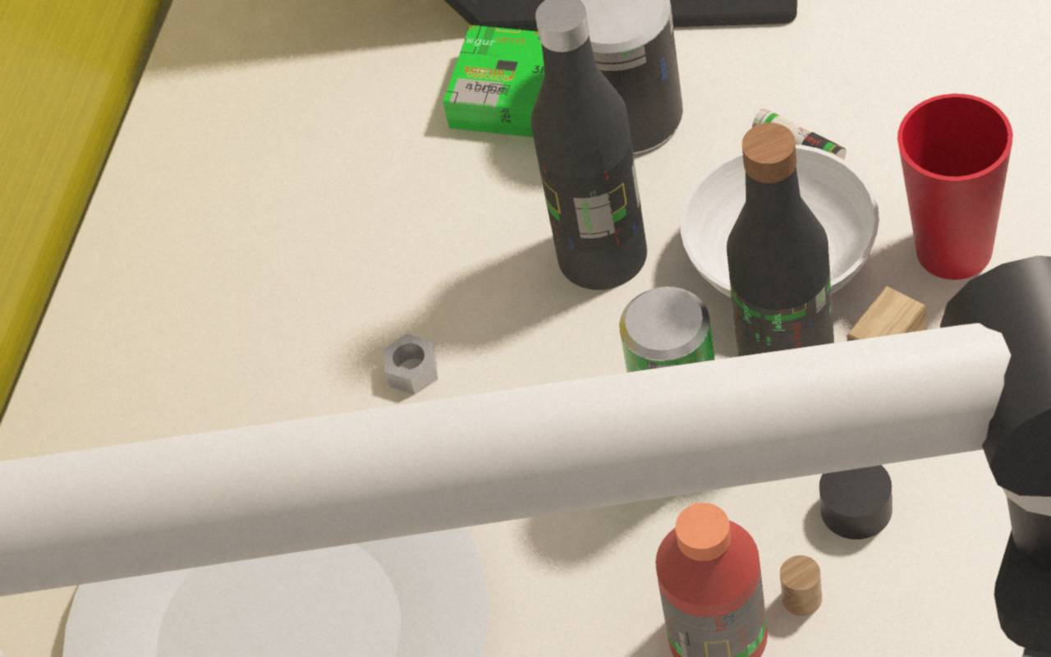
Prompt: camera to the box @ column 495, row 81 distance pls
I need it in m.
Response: 1.76 metres.

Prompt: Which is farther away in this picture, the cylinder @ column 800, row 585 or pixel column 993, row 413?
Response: The cylinder @ column 800, row 585.

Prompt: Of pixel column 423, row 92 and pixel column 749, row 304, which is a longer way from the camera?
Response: Pixel column 423, row 92.

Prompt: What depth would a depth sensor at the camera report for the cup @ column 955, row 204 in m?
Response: 1.58 metres.

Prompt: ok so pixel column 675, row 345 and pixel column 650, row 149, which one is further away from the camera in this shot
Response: Pixel column 650, row 149.

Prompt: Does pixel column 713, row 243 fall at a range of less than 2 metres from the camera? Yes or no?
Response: Yes.

